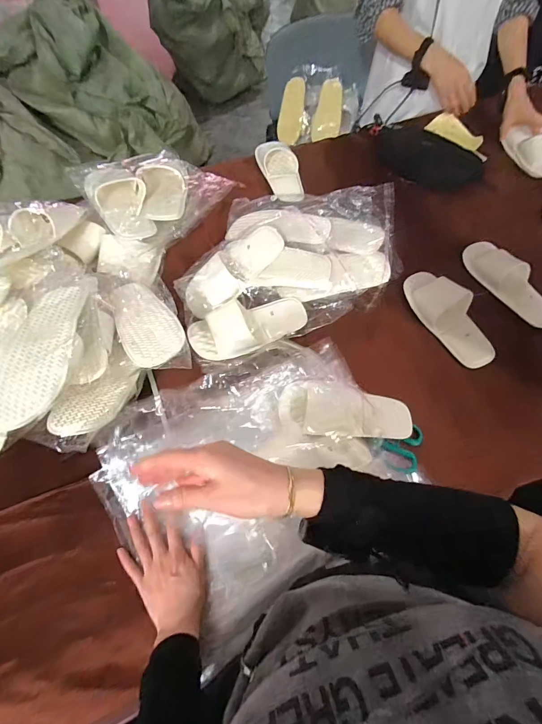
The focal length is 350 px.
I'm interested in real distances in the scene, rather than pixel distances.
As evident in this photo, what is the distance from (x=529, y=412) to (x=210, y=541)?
0.586 m

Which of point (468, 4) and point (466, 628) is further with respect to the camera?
point (468, 4)

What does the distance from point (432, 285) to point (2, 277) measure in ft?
2.663

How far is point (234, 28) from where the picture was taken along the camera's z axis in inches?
78.99

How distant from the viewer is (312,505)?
285 mm

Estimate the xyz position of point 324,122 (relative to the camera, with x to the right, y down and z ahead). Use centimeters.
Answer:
(21.3, -95.9, 139.2)

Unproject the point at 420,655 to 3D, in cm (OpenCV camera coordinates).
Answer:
(9.5, 18.6, 22.0)

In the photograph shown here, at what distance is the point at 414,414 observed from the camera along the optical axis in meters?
0.663

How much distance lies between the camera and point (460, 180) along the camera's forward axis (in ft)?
3.032

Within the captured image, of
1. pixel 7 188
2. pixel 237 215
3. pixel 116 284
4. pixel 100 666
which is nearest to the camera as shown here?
pixel 100 666

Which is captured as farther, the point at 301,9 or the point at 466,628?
the point at 301,9

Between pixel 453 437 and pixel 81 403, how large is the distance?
635 millimetres

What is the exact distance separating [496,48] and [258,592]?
1468 mm

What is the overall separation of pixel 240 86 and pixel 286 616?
2.792 meters

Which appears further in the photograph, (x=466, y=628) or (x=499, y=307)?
(x=499, y=307)

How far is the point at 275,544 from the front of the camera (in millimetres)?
476

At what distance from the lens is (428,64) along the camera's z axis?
86.0 cm

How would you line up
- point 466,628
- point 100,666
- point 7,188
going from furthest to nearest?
point 7,188 > point 100,666 > point 466,628

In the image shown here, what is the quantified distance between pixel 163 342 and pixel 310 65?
1412mm

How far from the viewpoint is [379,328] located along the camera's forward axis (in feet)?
2.327

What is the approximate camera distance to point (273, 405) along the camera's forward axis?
1.943ft

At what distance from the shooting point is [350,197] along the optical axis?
0.727m

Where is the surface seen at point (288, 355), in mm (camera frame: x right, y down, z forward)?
(31, -10, 601)
